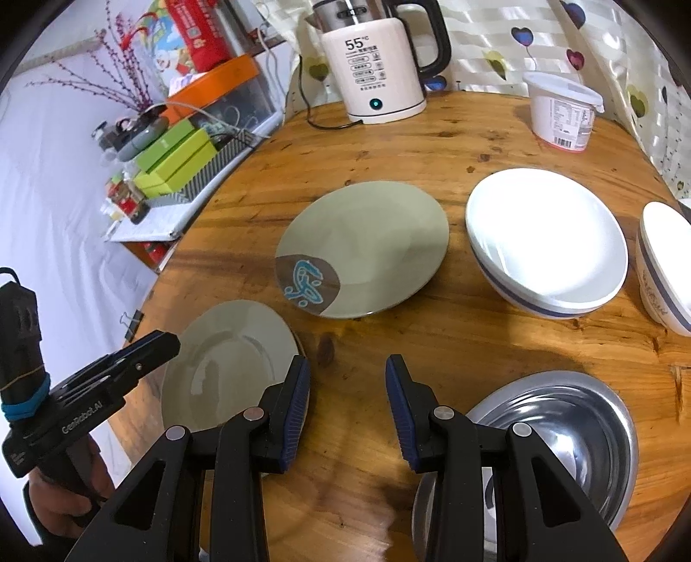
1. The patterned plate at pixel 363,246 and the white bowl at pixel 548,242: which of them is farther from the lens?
Probably the patterned plate.
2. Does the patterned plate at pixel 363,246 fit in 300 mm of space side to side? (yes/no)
Yes
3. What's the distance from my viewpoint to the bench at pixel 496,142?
Estimated at 0.258 m.
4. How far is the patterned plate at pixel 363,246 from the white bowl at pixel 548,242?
I'd say 0.148 m.
